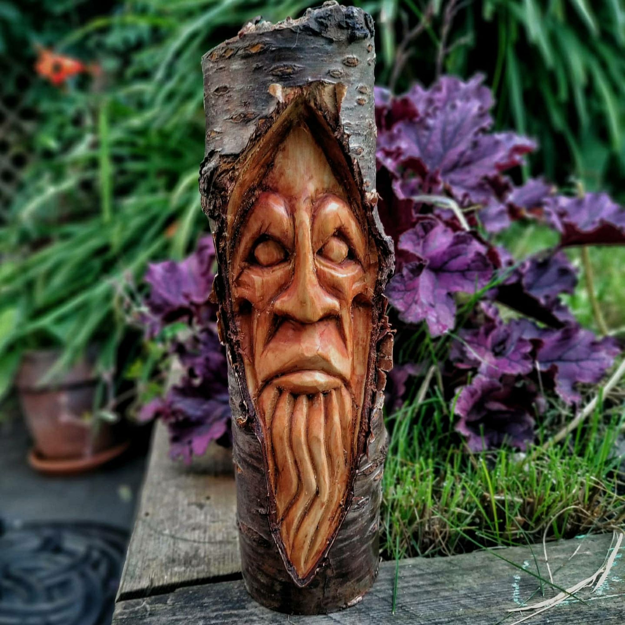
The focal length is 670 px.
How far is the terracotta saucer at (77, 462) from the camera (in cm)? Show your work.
Endpoints: (27, 456), (127, 448)
Real span ≈ 15.5 cm
Span in pixels = √((127 - 27)² + (456 - 448)²) = 100 px
Depth = focal length · real span / span in pixels = 670 · 15.5 / 100 = 103.8 cm
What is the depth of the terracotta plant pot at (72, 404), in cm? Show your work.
Endpoints: (54, 349), (54, 473)
Real span ≈ 18.2 cm
Span in pixels = 473 - 349 = 124 px
Depth = focal length · real span / span in pixels = 670 · 18.2 / 124 = 98.3 cm
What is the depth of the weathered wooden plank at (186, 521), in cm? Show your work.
Endpoints: (160, 421), (121, 600)
Real span ≈ 11.8 cm
Span in pixels = √((160 - 121)² + (600 - 421)²) = 183 px
Depth = focal length · real span / span in pixels = 670 · 11.8 / 183 = 43.2 cm
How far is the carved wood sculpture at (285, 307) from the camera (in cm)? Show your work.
Endpoints: (281, 22), (331, 611)
Real span ≈ 27.6 cm
Span in pixels = √((331 - 281)² + (611 - 22)²) = 591 px
Depth = focal length · real span / span in pixels = 670 · 27.6 / 591 = 31.3 cm
